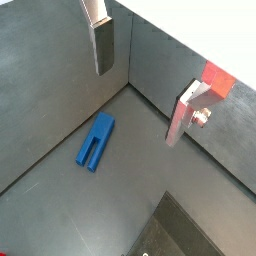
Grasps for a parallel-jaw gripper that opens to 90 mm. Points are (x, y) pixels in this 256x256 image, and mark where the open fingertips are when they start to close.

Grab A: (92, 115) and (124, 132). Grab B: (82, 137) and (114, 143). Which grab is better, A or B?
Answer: B

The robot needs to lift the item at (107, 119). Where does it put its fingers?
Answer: [[84, 135], [110, 148]]

